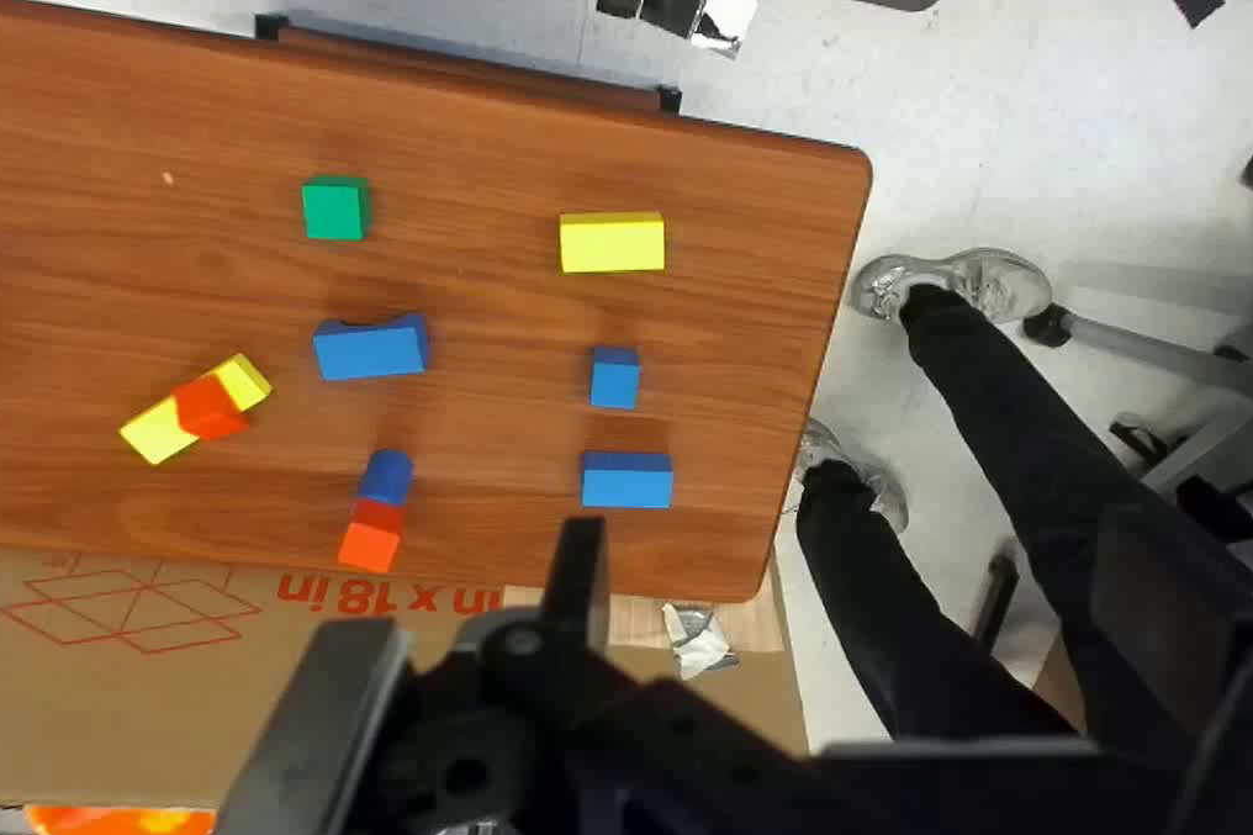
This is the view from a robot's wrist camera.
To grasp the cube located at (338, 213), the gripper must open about 0.034 m.
